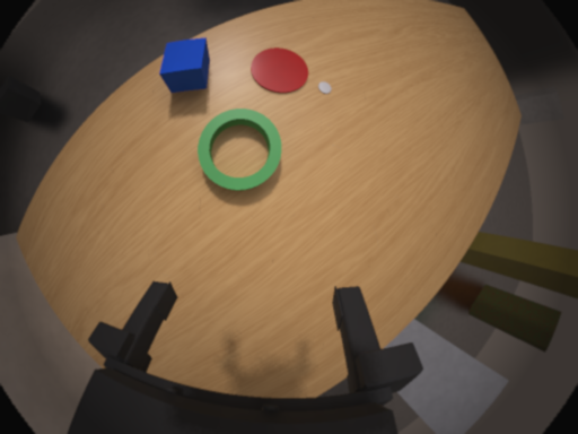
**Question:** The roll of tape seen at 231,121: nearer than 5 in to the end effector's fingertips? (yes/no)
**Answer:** no

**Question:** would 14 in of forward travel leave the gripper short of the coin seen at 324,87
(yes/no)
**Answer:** no

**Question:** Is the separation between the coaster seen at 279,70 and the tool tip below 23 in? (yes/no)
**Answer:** yes

